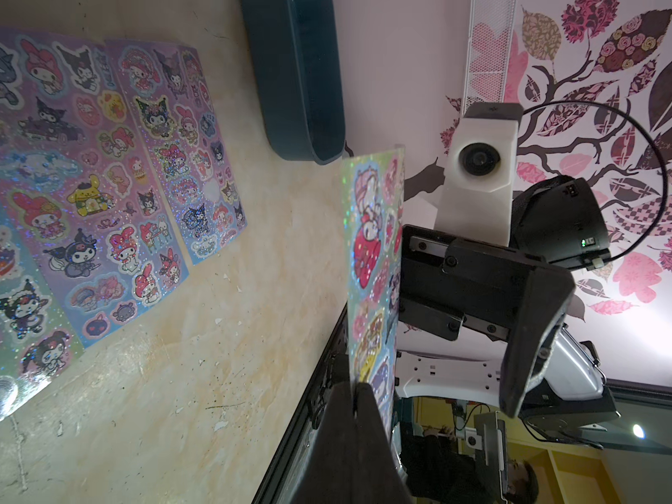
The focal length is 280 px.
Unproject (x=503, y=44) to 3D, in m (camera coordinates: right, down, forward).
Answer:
(0.343, -0.397, 0.547)

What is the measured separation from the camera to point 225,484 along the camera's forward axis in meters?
0.320

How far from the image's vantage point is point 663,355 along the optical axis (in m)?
0.694

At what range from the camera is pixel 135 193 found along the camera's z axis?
0.212 m

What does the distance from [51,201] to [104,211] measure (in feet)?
0.085

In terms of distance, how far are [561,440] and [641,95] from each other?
62.2 cm

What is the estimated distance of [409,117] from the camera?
659mm

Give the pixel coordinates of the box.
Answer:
(303, 78)

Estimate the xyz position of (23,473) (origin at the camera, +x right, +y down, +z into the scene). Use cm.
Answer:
(-17.1, 11.4, 16.6)

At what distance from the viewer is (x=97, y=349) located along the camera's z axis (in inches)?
7.72

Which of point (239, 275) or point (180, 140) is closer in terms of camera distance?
point (180, 140)

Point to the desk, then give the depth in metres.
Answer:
[212,370], 0.295 metres

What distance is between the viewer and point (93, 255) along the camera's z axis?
0.187m

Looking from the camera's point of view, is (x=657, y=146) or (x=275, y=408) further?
(x=657, y=146)

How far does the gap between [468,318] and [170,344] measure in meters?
0.242

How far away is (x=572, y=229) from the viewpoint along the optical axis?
20.7cm

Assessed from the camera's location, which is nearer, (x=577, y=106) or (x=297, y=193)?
(x=297, y=193)

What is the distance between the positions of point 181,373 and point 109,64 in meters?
0.231

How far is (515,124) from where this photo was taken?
140 millimetres
